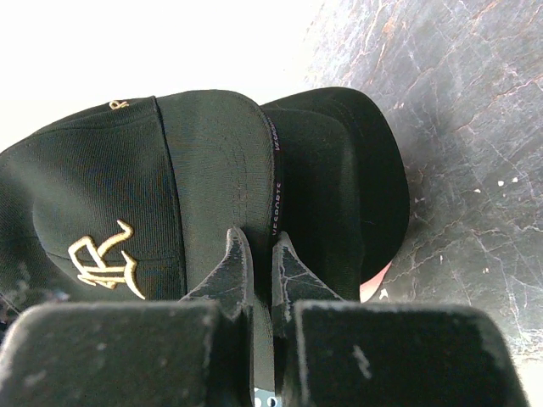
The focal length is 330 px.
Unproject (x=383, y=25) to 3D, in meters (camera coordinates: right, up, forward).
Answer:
(0.094, 0.152, 0.277)

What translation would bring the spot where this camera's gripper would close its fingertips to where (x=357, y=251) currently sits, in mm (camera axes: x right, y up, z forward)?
(43, -5, 8)

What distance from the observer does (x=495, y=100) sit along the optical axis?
17.2 centimetres

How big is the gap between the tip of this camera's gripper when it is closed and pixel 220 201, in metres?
0.03

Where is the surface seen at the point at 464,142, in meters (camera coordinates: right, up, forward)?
(0.111, 0.035, 0.188)

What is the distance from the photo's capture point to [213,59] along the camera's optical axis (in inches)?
22.27

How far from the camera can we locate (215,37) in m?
0.51

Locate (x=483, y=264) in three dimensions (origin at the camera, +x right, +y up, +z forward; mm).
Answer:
(110, -32, 171)

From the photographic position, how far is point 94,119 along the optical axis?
18.8cm

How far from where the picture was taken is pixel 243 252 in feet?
0.37

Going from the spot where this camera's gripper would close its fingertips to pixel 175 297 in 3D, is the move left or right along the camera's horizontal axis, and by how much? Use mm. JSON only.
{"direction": "left", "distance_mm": 49}

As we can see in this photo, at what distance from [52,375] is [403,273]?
232 millimetres

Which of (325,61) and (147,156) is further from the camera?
(325,61)

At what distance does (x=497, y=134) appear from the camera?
0.554 feet

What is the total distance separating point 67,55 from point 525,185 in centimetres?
69.9

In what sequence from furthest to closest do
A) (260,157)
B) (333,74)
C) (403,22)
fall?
1. (333,74)
2. (403,22)
3. (260,157)

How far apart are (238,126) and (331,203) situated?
0.06 m

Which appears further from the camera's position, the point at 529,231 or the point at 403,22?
the point at 403,22

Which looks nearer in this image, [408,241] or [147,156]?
[147,156]

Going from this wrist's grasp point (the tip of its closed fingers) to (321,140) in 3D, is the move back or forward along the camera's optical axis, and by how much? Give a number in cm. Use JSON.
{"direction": "forward", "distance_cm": 2.0}

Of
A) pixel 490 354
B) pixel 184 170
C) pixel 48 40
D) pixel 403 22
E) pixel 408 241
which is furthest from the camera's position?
pixel 48 40

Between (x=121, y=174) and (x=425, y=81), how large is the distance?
0.20m

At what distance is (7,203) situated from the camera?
7.41 inches

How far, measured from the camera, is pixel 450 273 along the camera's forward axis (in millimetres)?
192

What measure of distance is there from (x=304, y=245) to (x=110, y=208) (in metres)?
0.10

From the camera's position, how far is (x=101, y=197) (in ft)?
0.58
